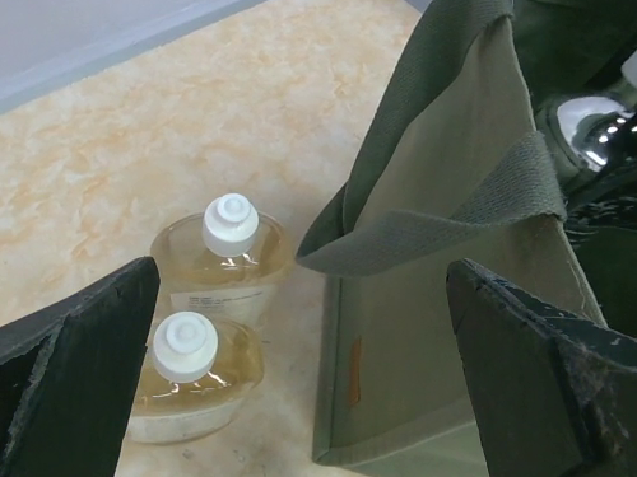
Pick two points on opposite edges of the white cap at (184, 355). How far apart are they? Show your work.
Real span ≈ 3.4 cm
Edge pixels: (184, 312), (184, 382)
Span in the image = 382 - 312 = 70 px
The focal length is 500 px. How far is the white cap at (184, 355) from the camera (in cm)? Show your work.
Distance = focal length · real span / span in the image = 500 · 3.4 / 70 = 24.3 cm
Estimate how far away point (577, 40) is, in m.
0.32
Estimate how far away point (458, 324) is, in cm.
13.9
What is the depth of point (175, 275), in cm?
28.9
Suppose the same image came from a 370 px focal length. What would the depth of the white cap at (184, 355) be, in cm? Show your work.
Distance = focal length · real span / span in the image = 370 · 3.4 / 70 = 18.0 cm
